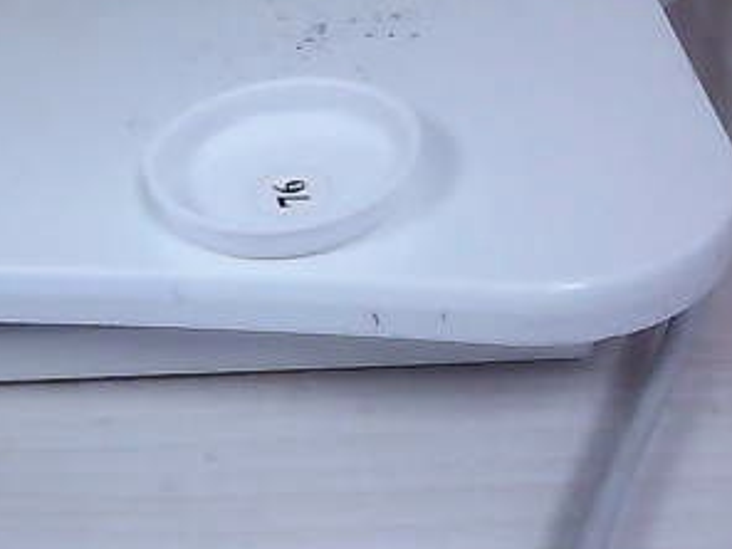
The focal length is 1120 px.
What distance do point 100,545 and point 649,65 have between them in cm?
19.1

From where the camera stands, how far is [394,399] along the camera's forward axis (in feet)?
0.997

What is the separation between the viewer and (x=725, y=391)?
308 mm

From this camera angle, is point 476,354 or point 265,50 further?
point 265,50

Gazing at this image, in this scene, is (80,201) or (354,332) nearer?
(354,332)

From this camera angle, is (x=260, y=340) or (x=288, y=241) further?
(x=260, y=340)

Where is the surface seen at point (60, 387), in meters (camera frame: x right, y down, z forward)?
(-0.085, 0.031, 0.307)

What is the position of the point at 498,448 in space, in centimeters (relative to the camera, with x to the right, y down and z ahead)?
(3.4, 4.5, 29.1)

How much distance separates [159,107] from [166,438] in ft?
0.300

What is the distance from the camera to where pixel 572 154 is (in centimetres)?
28.6

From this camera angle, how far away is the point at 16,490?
0.915 ft

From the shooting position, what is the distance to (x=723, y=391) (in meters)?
0.308

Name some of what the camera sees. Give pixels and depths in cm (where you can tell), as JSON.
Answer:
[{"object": "grey cable", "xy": [597, 523]}, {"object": "round white lid", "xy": [283, 164], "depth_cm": 28.2}]

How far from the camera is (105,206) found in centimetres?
27.4

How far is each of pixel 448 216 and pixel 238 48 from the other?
4.08 inches

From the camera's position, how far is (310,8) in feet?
1.155

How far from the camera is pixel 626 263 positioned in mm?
252

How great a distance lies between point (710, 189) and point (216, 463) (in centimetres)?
13.6
